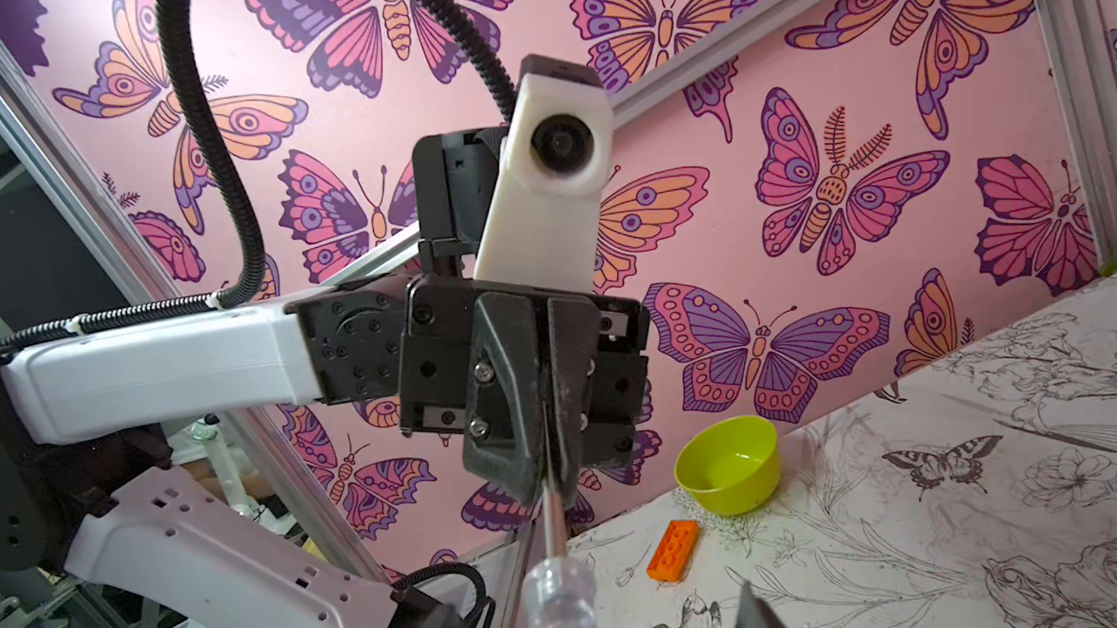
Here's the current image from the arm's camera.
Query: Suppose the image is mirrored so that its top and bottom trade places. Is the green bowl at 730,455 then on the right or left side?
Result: right
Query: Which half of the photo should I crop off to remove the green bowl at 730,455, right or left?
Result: right
